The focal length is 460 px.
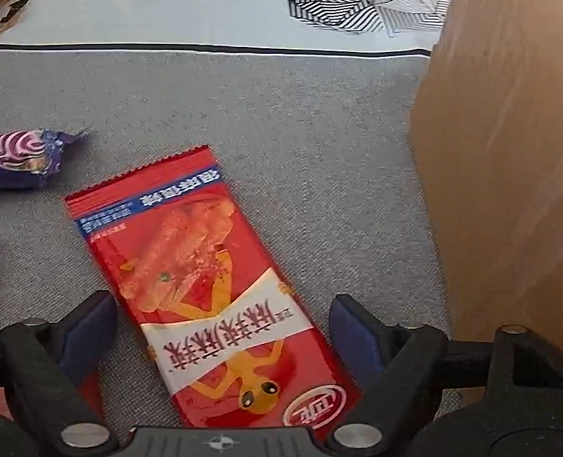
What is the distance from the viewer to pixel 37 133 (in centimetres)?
17.9

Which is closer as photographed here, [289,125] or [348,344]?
[348,344]

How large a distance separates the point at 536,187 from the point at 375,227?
0.08 meters

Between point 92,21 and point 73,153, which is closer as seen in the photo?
point 73,153

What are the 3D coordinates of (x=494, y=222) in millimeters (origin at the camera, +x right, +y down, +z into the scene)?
(65, -1, 130)

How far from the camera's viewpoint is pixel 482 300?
5.43 inches

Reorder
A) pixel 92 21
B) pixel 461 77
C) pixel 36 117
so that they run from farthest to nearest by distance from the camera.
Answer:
1. pixel 92 21
2. pixel 36 117
3. pixel 461 77

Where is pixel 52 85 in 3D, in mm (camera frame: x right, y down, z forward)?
(-121, -76, 216)

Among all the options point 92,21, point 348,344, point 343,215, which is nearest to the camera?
point 348,344

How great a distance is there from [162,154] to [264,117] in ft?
0.17

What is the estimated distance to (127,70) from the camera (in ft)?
0.73

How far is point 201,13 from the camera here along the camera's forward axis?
254 mm

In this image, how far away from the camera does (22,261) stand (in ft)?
0.54

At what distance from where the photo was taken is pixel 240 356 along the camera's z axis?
146 mm

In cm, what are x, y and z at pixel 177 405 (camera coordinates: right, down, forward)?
(-3.1, 5.6, 13.6)

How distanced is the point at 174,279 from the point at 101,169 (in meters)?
0.07

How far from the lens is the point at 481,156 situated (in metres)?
0.14

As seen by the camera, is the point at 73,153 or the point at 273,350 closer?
the point at 273,350

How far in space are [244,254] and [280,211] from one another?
0.090 ft

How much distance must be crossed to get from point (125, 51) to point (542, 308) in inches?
9.13

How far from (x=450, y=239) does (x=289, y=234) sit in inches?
2.45

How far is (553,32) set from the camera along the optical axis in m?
0.09

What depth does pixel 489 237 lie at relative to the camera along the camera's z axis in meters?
0.13
